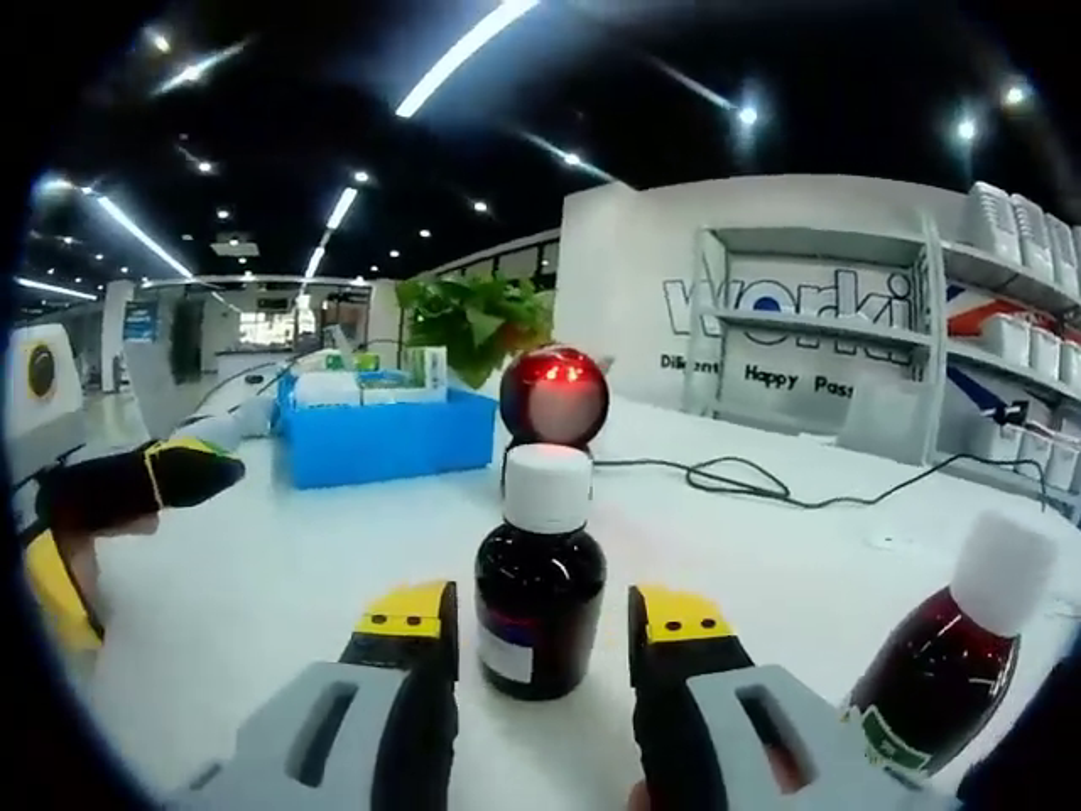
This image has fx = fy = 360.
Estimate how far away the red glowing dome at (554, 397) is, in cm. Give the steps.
Real span ≈ 8.8 cm
Opposite edges: (500, 396), (608, 398)
Span in pixels = √((608 - 500)² + (398 - 396)²) = 108 px
Depth = focal length · real span / span in pixels = 360 · 8.8 / 108 = 29.3 cm
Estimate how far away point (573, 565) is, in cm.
10.7
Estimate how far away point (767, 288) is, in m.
2.073
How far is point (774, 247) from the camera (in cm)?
184.1
